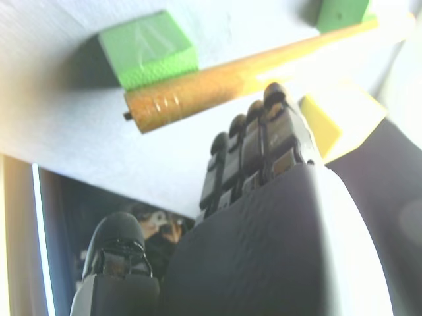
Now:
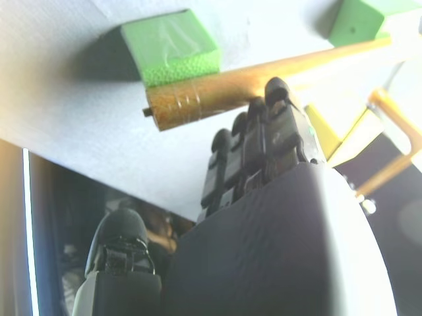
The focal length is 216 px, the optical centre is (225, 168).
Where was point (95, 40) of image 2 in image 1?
[76, 50]
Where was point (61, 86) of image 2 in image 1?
[50, 97]
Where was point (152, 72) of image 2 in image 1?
[129, 75]
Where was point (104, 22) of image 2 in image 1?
[82, 31]
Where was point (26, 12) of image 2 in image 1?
[5, 29]
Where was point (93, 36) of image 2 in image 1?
[73, 46]
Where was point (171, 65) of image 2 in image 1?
[147, 67]
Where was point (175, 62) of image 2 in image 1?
[151, 64]
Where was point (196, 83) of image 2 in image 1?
[173, 83]
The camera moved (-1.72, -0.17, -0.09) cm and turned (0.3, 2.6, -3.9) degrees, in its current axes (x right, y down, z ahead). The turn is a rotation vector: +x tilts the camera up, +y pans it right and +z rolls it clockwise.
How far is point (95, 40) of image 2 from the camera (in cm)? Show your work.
Match in image 1: (76, 50)
Lens distortion: small
Corrected for the turn = (76, 50) rotated by (-0.3, -2.6, 3.9) degrees = (70, 37)
Disparity in x = 70 - 95 = -25 px
Pixels from centre = 70 - 225 = -155 px
Depth = (focal length * move right - pixels from centre * move ahead) / disparity = (216 * (-1.72) - (-155) * (-0.09)) / (-25) = (-371.52 - 13.95) / (-25) = -385.47 / (-25) = 15.4 cm
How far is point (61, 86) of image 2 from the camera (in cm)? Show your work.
Match in image 1: (50, 97)
Lens distortion: small
Corrected for the turn = (50, 97) rotated by (-0.3, -2.6, 3.9) degrees = (39, 83)
Disparity in x = 39 - 61 = -22 px
Pixels from centre = 39 - 225 = -186 px
Depth = (focal length * move right - pixels from centre * move ahead) / disparity = (216 * (-1.72) - (-186) * (-0.09)) / (-22) = (-371.52 - 16.74) / (-22) = -388.26 / (-22) = 17.6 cm
